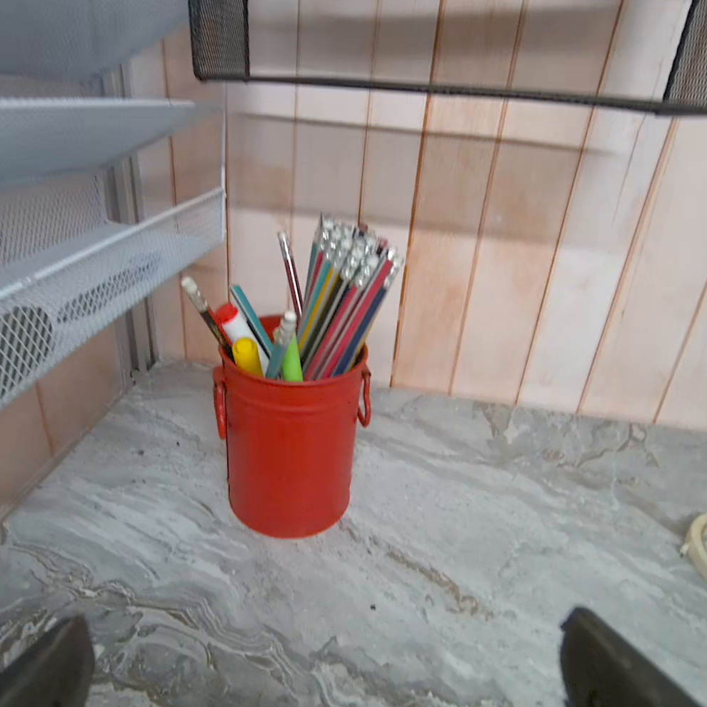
the red pencil pot near (289, 441) separation from fingertips = 7.6 in.
